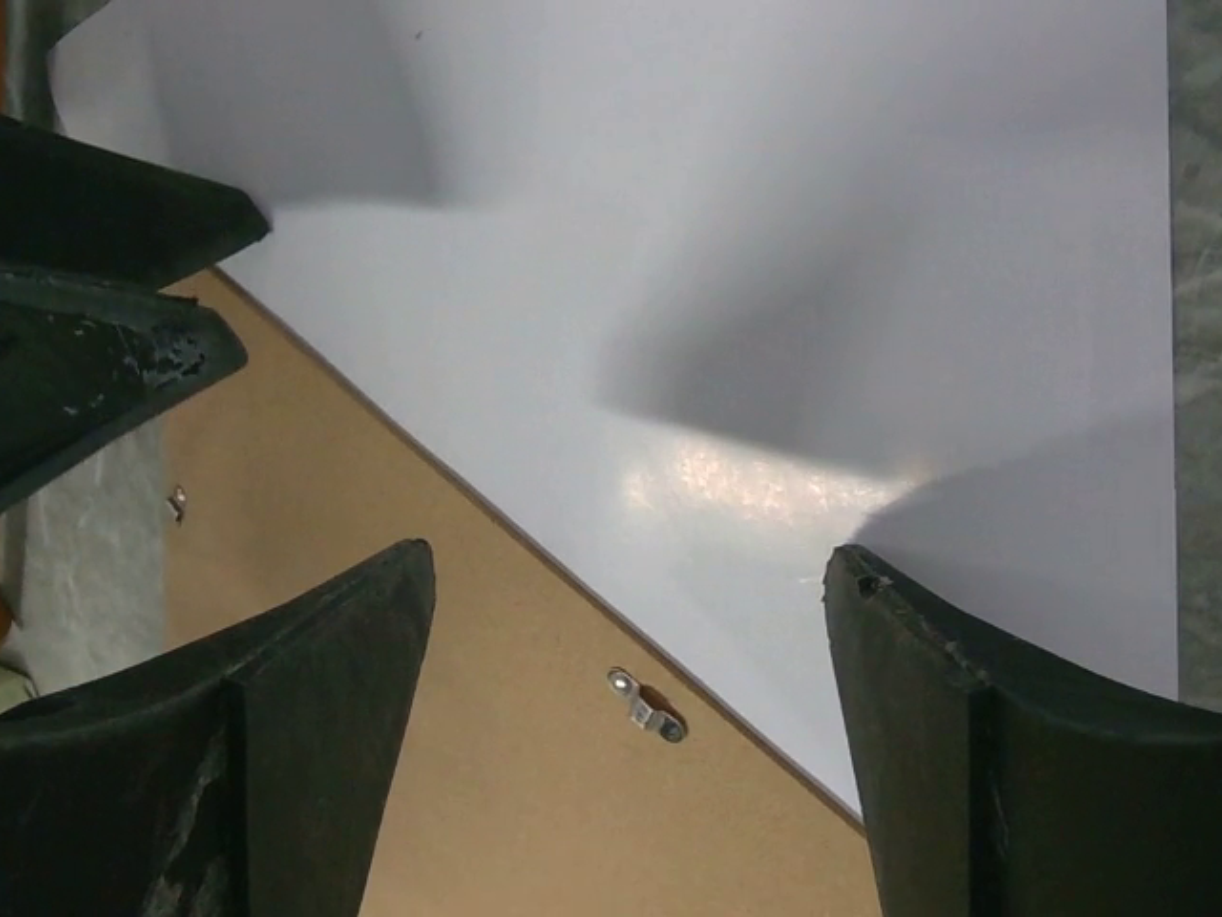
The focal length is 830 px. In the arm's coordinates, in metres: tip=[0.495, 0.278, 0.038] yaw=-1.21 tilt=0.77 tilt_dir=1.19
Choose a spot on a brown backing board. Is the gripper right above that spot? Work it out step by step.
Brown backing board: at (566, 816)
Going straight down, the gripper lands at: (704, 511)
Offset right in the image ≈ -0.042 m
Offset up in the image ≈ -0.105 m
Image right, in the arm's axes = (cos(yaw), sin(yaw)) = (cos(-1.21), sin(-1.21)) = (0.353, -0.936)
Image up, in the arm's axes = (-sin(yaw), cos(yaw)) = (0.936, 0.353)
Move = offset right · image right + offset up · image up = -0.042 · (0.353, -0.936) + (-0.105) · (0.936, 0.353) = (-0.113, 0.002) m
Goal = tip + move = (0.495, 0.278) + (-0.113, 0.002) = (0.382, 0.280) m
Distance to move = √((-0.113)² + 0.002²) = 0.113 m
Lined up (within 0.02 m)? 0.113 ≥ 0.02, so no
